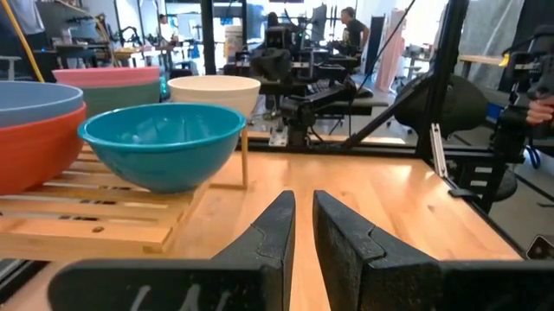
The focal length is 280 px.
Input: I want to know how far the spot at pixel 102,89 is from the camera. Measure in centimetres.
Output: About 38.8 cm from the camera.
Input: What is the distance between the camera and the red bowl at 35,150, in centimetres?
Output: It's roughly 23.6 cm from the lens.
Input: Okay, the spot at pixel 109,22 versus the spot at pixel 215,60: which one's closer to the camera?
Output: The spot at pixel 215,60 sits closer.
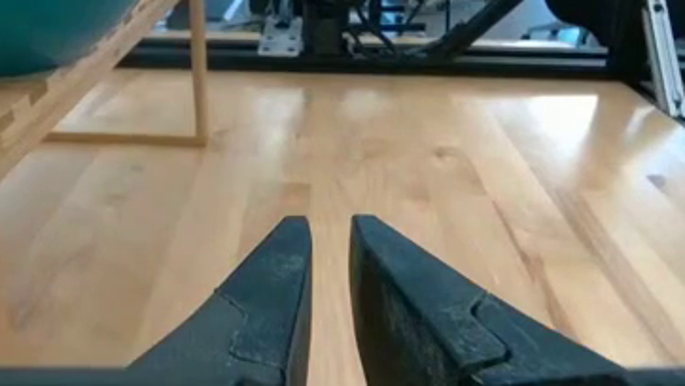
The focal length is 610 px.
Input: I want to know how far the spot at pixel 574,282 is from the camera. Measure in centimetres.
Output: About 40.3 cm from the camera.
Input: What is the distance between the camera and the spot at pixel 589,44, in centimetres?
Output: It's roughly 82.7 cm from the lens.
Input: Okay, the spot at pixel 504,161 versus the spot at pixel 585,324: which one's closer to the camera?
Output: The spot at pixel 585,324 sits closer.
